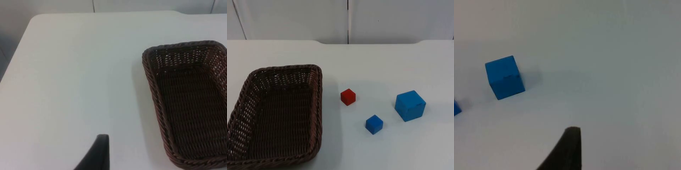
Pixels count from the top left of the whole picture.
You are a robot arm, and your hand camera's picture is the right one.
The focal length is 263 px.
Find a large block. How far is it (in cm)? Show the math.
Pixel: (504, 76)
Edge pixels: (497, 59), (510, 96)
Apparent size = √((510 - 497)² + (96 - 59)²) = 39 px
Real size ≈ 6.8 cm
Depth = focal length · real size / apparent size = 263 · 6.8 / 39 = 45.9 cm
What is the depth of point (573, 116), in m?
0.444
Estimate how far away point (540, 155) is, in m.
0.400
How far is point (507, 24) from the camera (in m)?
0.606
